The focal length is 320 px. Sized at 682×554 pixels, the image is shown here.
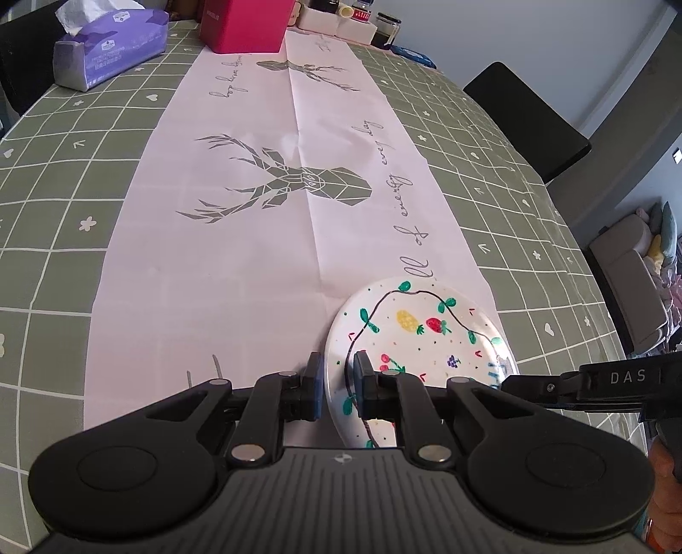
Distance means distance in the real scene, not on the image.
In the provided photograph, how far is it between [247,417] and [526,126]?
2.395 ft

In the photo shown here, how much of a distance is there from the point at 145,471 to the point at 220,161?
243 mm

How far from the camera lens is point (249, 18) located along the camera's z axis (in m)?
0.336

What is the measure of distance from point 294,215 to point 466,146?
0.346m

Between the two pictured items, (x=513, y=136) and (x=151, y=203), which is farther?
(x=513, y=136)

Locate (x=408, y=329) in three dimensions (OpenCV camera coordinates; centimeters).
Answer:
(4.2, 2.8, 19.8)

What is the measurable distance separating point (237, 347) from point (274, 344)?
0.068 ft

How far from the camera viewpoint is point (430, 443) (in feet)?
0.204

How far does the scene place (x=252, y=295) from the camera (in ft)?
0.605

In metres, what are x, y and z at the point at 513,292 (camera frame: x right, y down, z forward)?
(0.165, 0.007, 0.274)

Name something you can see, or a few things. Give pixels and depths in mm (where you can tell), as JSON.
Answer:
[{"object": "purple tissue pack", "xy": [111, 42]}, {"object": "black chair", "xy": [528, 119], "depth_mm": 536}, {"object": "white plate", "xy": [422, 336], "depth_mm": 199}, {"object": "white table runner", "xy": [273, 238], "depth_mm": 212}, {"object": "pink box", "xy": [247, 25], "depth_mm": 348}]

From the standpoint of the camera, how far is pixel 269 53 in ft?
1.342

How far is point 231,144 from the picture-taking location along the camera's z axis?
25.2cm

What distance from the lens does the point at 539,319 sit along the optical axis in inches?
10.59

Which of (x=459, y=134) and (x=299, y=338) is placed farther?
(x=459, y=134)

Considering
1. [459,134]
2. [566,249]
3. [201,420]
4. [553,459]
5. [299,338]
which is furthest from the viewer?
[459,134]

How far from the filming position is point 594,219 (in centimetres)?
182.6

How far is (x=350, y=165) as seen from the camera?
0.288 m
